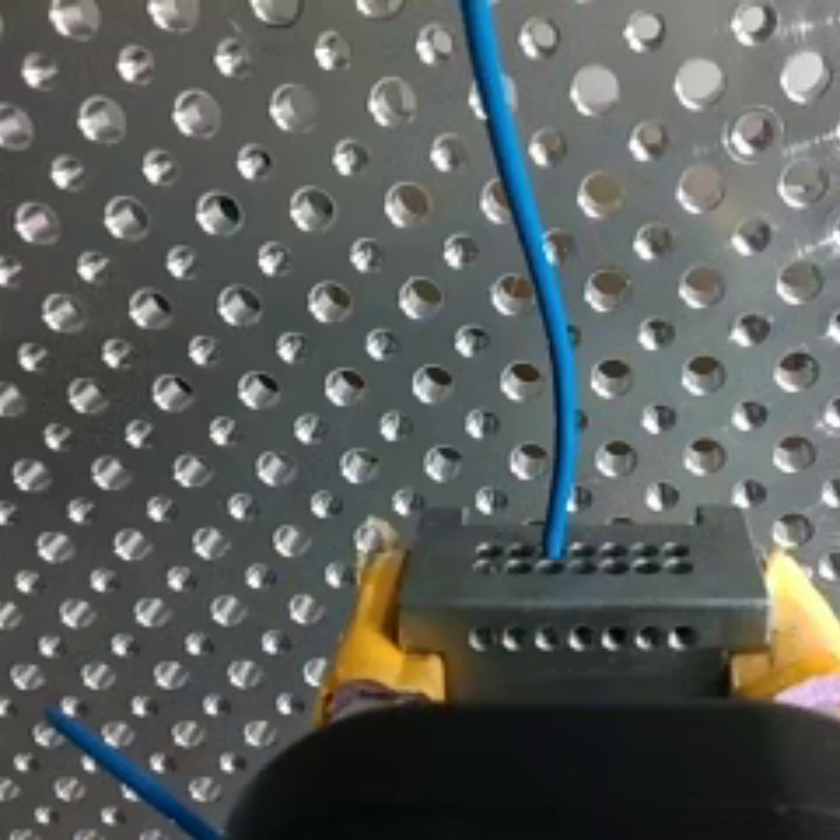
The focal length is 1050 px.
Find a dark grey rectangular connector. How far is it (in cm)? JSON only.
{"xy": [614, 621], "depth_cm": 12.0}
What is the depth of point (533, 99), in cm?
20.7
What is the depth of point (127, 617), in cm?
27.2
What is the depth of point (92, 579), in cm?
26.7
